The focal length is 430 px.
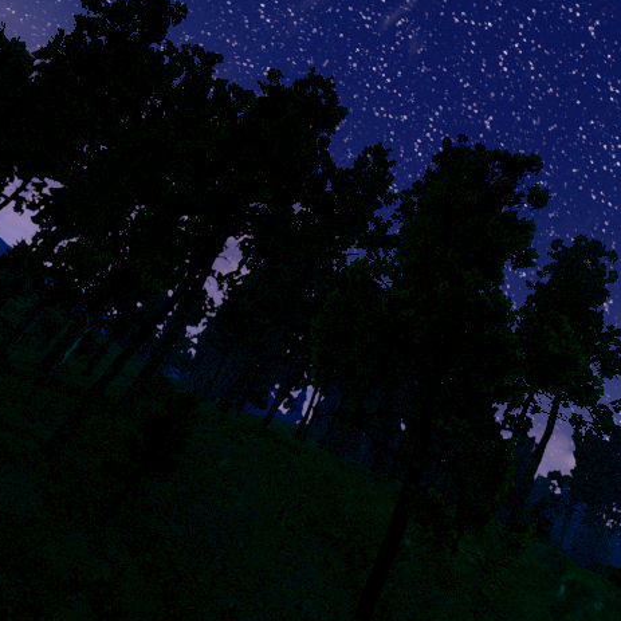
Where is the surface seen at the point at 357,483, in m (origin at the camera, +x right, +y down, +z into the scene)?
(3.97, 14.35, 37.68)

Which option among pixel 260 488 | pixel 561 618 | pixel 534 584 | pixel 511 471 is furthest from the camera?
pixel 534 584

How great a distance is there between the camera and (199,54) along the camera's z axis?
4472 cm

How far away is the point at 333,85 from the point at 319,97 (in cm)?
174

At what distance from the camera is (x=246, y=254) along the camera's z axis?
40.3 m

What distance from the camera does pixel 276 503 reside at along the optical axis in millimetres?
28704

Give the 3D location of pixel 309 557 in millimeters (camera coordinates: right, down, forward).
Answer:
(-55, 13848, 25932)

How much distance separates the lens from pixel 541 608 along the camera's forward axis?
32827 millimetres

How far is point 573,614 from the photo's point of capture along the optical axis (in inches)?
1275

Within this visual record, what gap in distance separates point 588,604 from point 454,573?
1053 centimetres

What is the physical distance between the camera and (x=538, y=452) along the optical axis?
2853 inches

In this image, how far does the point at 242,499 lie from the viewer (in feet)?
89.0

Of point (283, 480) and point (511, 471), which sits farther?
point (283, 480)

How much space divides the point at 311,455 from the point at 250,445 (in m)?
6.63

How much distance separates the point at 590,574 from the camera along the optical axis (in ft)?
118

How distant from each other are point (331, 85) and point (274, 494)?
35953mm

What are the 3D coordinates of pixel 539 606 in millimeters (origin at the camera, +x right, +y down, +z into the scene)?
(16633, 21256, 32936)

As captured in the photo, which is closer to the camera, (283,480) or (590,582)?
(283,480)

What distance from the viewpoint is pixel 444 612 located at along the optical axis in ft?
88.3

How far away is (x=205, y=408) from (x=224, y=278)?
1890 centimetres

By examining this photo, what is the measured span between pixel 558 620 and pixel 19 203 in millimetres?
66410

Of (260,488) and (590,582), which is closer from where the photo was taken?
(260,488)

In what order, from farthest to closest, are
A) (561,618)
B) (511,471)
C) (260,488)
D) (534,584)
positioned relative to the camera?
1. (534,584)
2. (561,618)
3. (260,488)
4. (511,471)
